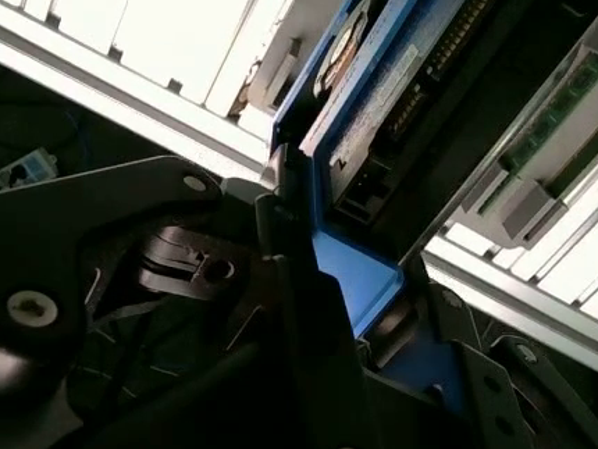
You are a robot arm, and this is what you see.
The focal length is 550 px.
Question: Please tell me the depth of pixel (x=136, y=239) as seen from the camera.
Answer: Approximately 0.097 m

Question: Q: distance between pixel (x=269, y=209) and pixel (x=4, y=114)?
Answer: Approximately 1.292 m

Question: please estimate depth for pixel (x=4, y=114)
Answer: Approximately 1.207 m

